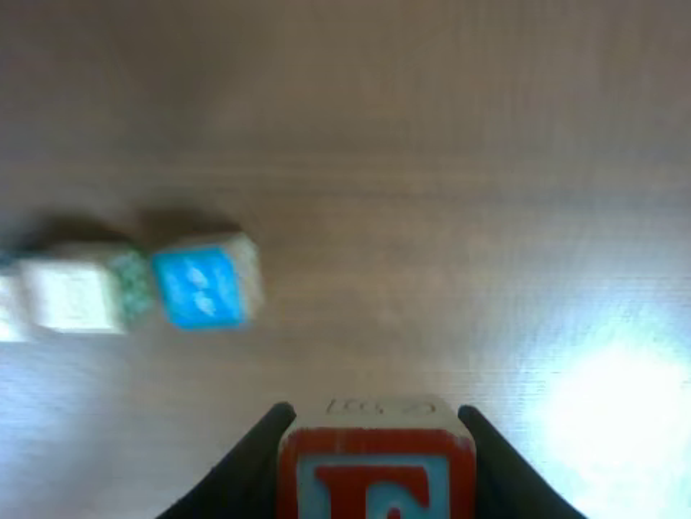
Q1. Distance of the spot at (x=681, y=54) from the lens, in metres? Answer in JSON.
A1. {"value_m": 0.208}

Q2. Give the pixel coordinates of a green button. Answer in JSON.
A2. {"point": null}

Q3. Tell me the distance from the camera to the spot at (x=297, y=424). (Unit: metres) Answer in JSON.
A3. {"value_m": 0.074}

